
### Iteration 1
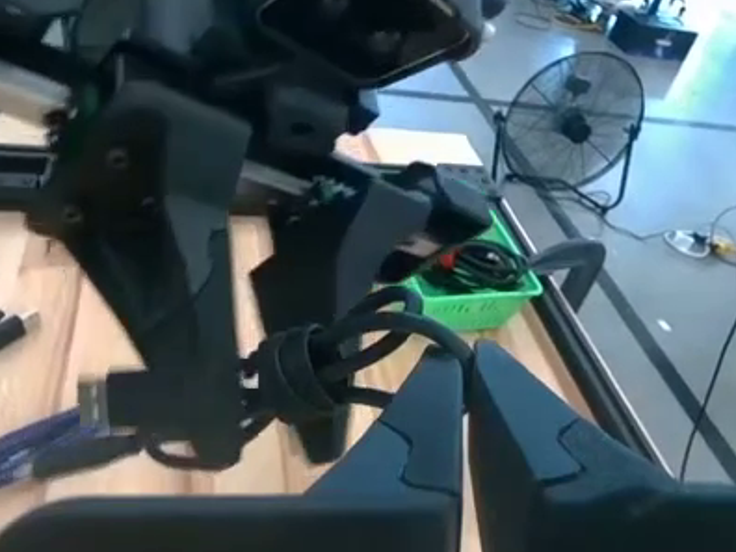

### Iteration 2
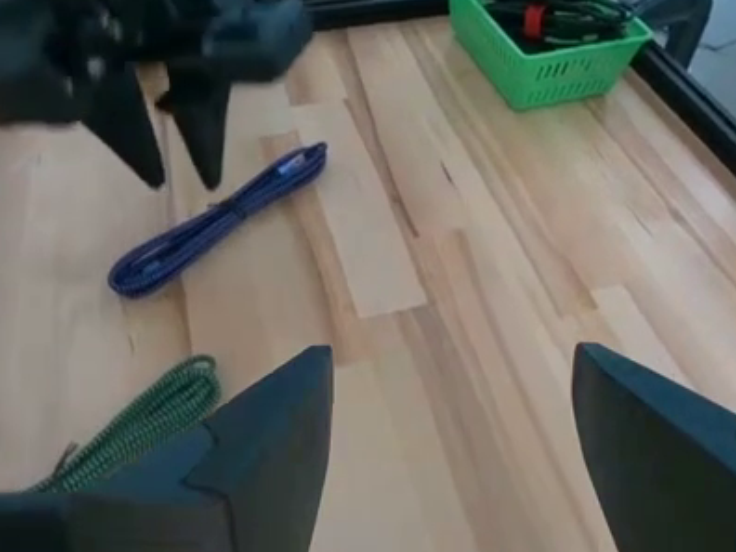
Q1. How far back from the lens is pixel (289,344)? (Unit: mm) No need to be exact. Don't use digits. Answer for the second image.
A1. three hundred thirty-seven millimetres

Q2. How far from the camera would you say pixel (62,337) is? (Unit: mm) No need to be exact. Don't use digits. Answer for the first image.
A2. four hundred forty-four millimetres

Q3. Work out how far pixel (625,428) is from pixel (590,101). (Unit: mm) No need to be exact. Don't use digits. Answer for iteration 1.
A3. one thousand nine hundred eighty-nine millimetres

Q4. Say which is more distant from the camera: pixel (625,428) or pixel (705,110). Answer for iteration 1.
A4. pixel (705,110)

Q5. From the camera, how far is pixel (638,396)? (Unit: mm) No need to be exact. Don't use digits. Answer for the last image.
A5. eighty-two millimetres

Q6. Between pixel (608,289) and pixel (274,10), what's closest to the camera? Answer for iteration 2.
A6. pixel (274,10)

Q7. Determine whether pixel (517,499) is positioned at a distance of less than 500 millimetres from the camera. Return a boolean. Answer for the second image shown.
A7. true

